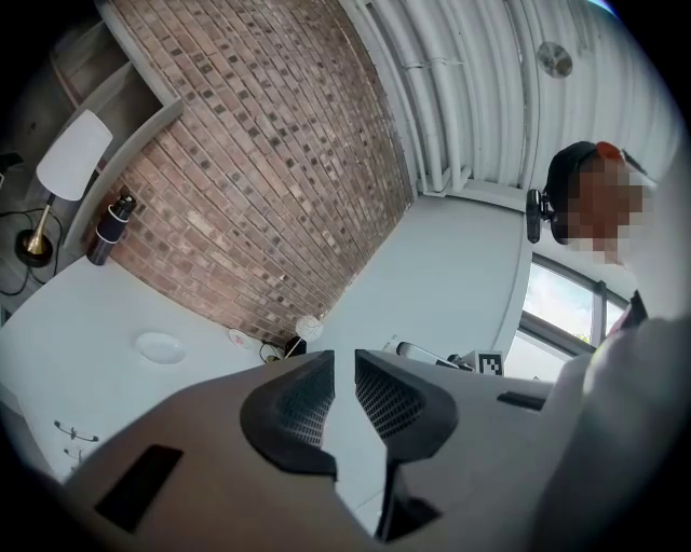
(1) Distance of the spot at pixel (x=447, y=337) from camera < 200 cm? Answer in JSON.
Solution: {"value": true}
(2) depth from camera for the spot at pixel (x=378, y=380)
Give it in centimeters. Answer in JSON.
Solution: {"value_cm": 8.5}
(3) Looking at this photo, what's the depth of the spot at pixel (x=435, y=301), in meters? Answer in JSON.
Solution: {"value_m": 1.028}
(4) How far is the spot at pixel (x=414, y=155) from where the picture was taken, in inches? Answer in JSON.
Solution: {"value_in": 50.8}
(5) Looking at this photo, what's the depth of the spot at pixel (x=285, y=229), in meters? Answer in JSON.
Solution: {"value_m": 0.785}
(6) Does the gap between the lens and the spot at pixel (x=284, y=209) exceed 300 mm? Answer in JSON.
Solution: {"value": true}
